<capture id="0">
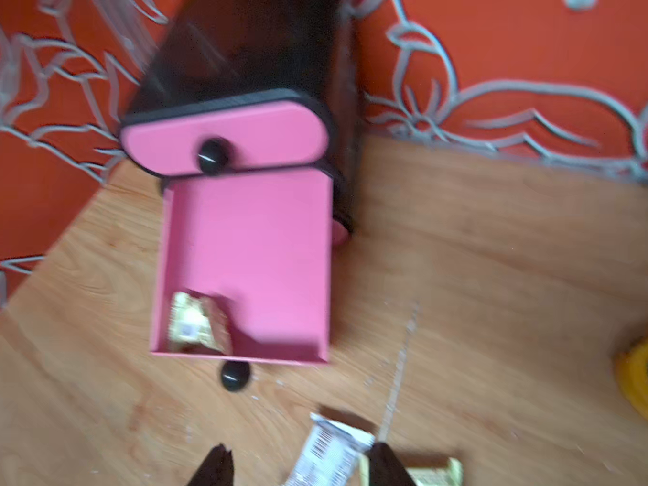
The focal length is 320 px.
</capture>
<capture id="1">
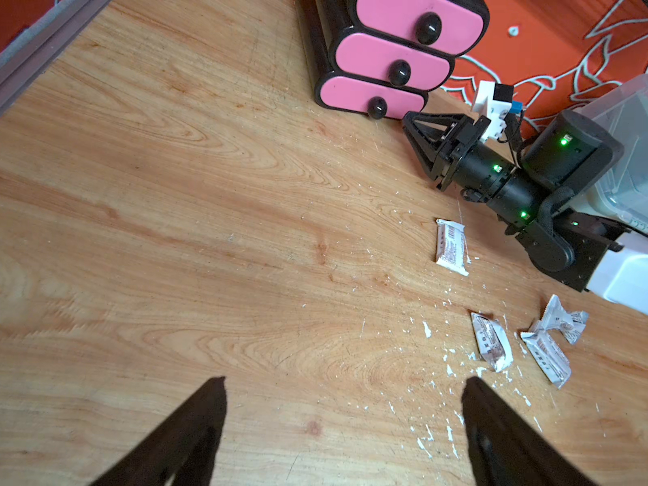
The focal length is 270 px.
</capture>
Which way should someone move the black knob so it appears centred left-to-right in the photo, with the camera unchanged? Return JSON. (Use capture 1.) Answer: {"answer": "left"}
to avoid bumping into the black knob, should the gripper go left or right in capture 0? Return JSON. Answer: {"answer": "right"}
